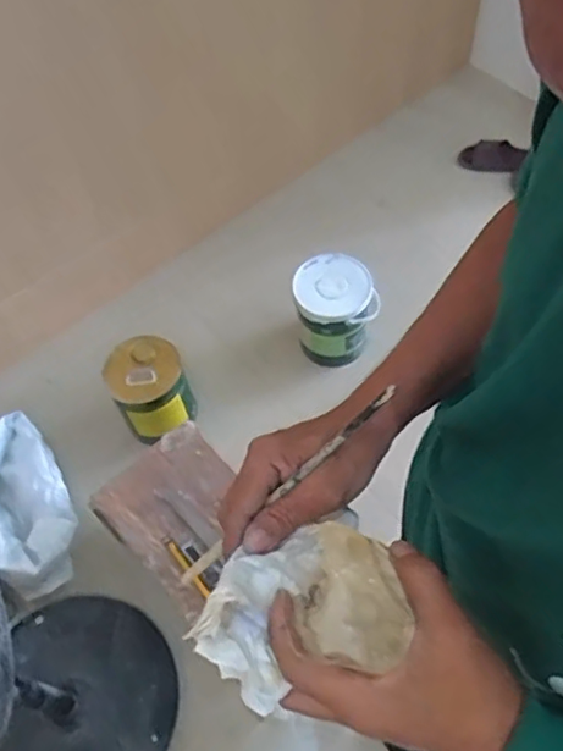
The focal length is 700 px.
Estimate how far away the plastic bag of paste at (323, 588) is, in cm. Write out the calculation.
Edge pixels: (193, 650), (395, 571)
Real size ≈ 12.2 cm
Apparent size = √((395 − 193)² + (650 − 571)²) = 217 px
Distance from the camera = focal length × real size / apparent size = 700 × 12.2 / 217 = 39.4 cm
